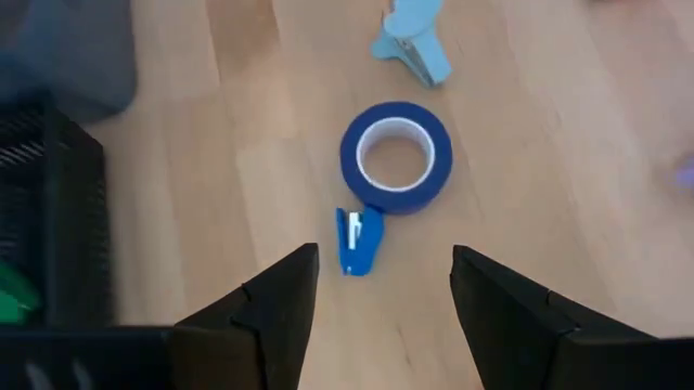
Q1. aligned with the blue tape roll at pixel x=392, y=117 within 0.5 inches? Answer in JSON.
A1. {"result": false}

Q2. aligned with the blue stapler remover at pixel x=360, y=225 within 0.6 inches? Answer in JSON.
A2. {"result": false}

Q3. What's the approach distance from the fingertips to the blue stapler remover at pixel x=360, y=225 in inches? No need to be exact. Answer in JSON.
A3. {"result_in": 3}

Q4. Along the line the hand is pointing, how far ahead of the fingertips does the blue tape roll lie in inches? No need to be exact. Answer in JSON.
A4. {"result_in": 4}

